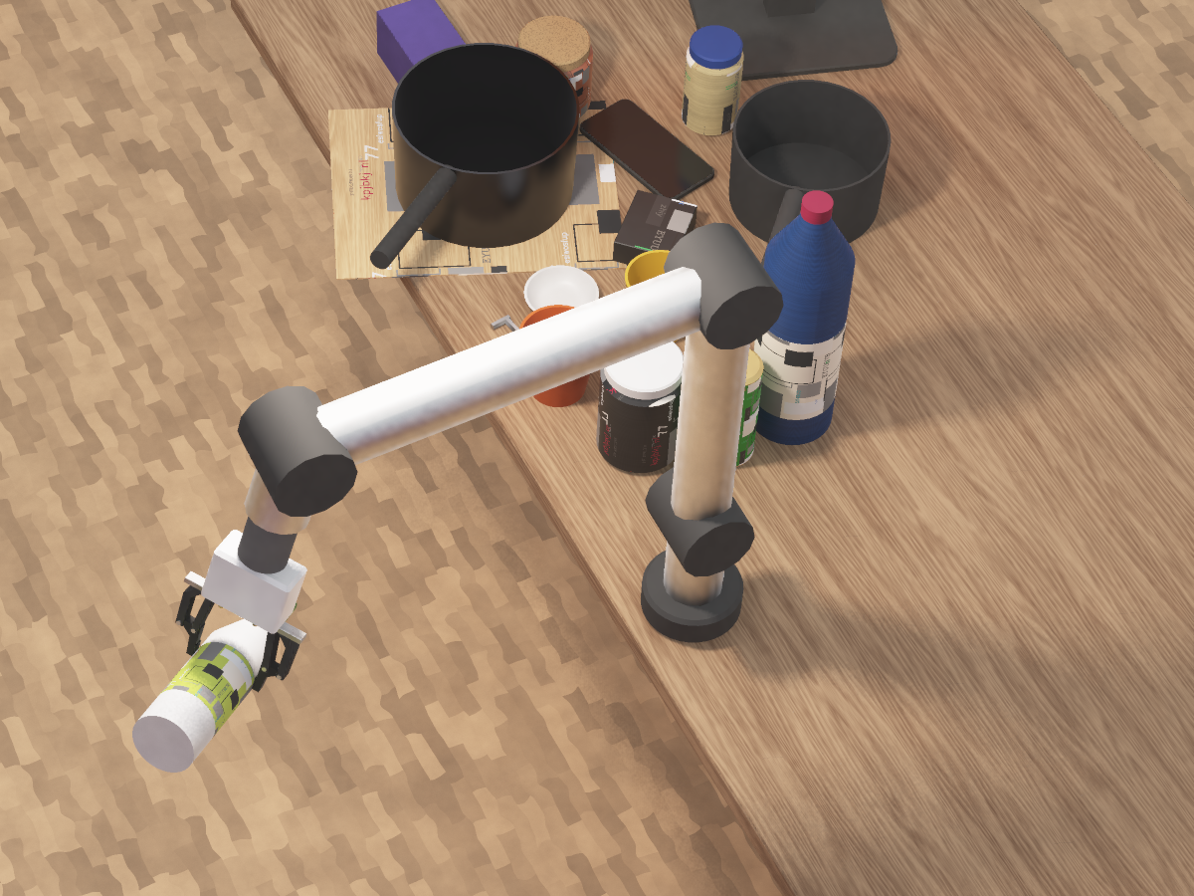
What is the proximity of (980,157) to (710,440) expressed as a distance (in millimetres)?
790

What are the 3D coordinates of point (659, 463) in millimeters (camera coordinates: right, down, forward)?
(63, 16, 3190)

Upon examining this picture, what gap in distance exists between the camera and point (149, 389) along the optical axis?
405.4cm

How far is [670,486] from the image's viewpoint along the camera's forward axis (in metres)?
2.979

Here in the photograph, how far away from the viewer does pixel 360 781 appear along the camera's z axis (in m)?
3.685

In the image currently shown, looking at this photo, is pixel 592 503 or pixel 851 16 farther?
pixel 851 16

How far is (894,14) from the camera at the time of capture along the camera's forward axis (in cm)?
365.5

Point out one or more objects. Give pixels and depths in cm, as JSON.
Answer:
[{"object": "jar", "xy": [712, 80], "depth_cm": 344.3}, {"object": "box", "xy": [653, 225], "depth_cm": 338.0}]

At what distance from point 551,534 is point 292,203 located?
0.661 meters

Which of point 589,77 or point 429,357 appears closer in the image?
point 589,77

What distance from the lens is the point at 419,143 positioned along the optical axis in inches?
137.05

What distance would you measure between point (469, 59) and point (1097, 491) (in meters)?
0.830

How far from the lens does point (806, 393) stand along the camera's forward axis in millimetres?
3172

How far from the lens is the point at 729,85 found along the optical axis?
3455mm

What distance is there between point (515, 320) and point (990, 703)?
66.6 cm

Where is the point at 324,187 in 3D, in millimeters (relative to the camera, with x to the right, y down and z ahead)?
(-370, -354, 4297)

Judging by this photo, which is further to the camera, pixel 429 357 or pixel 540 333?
pixel 429 357

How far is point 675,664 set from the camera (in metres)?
3.051
